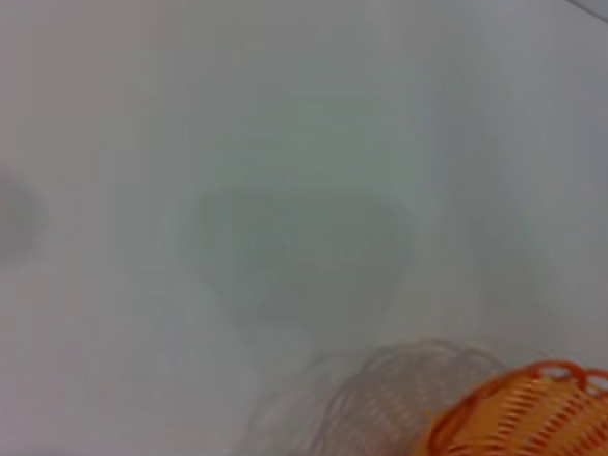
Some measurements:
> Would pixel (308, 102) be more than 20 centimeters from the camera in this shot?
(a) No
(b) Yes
(b)
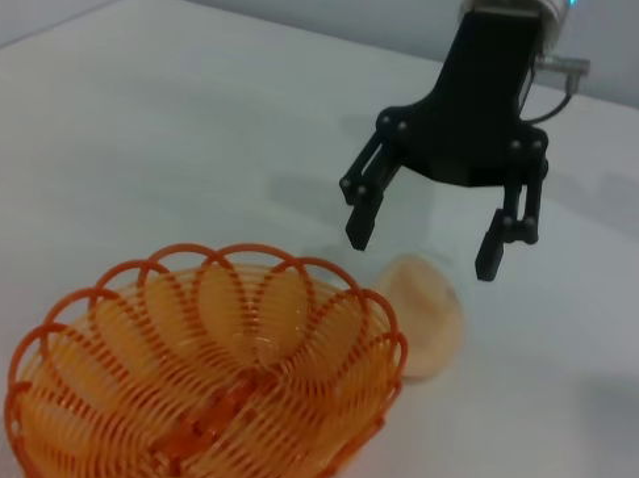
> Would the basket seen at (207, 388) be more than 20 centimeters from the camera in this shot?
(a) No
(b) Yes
(b)
